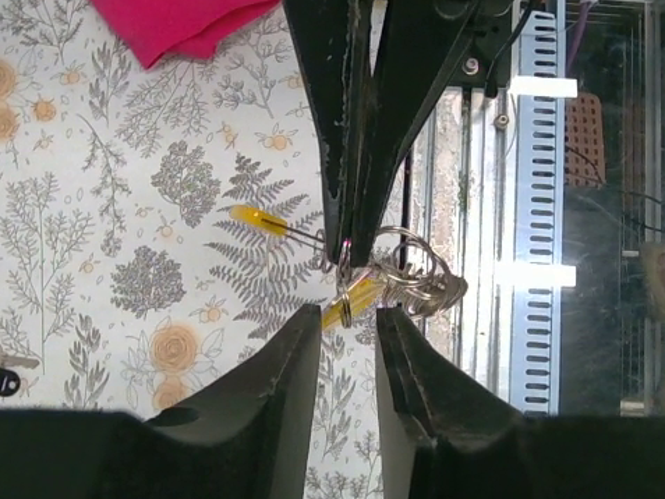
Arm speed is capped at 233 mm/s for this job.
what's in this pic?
Black gripper fingers and a pair of dark tapered jaws meet around a bunch of metal rings with yellow pieces, above a floral-patterned surface with a bright pink cloth and rails off to the right.
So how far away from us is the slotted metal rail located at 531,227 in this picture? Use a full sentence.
The slotted metal rail located at 531,227 sits 45.4 cm from the camera.
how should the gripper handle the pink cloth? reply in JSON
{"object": "pink cloth", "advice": "pinch a fold or corner, lift straight up and slowly, and keep it clear of anything it could snag on"}
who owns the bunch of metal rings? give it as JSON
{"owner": null, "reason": "can't tell who owns it from a photo"}
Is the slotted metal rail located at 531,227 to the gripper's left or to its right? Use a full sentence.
Relative to my fingers, the slotted metal rail located at 531,227 is on my right.
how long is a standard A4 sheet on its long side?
An A4 sheet is 297 mm long.
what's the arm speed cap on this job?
The arm speed is capped at 233 mm/s.
